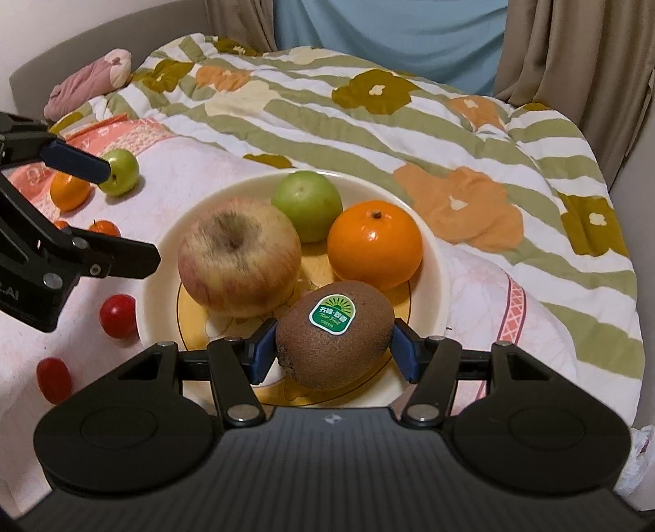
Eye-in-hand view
distance camera the green round fruit at (307, 204)
Answer in a sentence. Looking through the camera, the green round fruit at (307, 204) is about 20.7 cm away.
The cream plate at (434, 280) vs the striped floral quilt at (368, 122): is the first one farther from the camera? no
The brown kiwi at (336, 343) and the green round fruit at (307, 204): distance? Answer in a sentence. The brown kiwi at (336, 343) and the green round fruit at (307, 204) are 11.5 cm apart.
The small green fruit at (121, 170) is further than the brown kiwi at (336, 343) by how much? Answer in a sentence. Relative to the camera, the small green fruit at (121, 170) is deeper than the brown kiwi at (336, 343) by 14.8 cm.
Depth reading at the red-yellow apple at (240, 255)? Answer in a sentence. The camera is separated from the red-yellow apple at (240, 255) by 15.3 cm.
Compare the depth of point (138, 64) and the orange at (375, 242). Which is farther? Answer in a sentence. Between point (138, 64) and the orange at (375, 242), the more distant from the lens is point (138, 64).
what depth is point (425, 218) at
Answer in a sentence. Seen from the camera, point (425, 218) lies at a depth of 53.2 cm.
What's farther from the viewpoint: point (225, 125) or point (373, 13)? Answer in a sentence. In this photo, of point (225, 125) and point (373, 13), the more distant one is point (373, 13).
